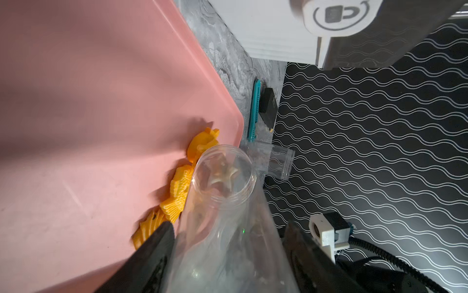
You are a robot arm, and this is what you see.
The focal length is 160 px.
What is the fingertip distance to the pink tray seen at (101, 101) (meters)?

approx. 0.115 m

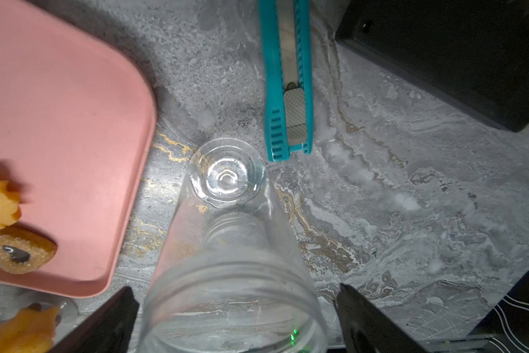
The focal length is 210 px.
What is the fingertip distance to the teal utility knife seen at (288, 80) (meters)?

approx. 0.122 m

